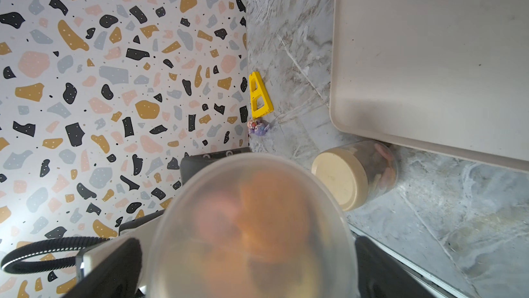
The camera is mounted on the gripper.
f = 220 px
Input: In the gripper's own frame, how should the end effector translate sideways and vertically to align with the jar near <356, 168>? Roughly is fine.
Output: right: 14 cm, down: 9 cm
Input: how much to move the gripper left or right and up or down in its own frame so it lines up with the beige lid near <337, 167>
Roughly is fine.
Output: right: 12 cm, down: 10 cm
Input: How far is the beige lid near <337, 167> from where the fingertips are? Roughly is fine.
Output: 24 cm
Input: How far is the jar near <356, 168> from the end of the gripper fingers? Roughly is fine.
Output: 24 cm
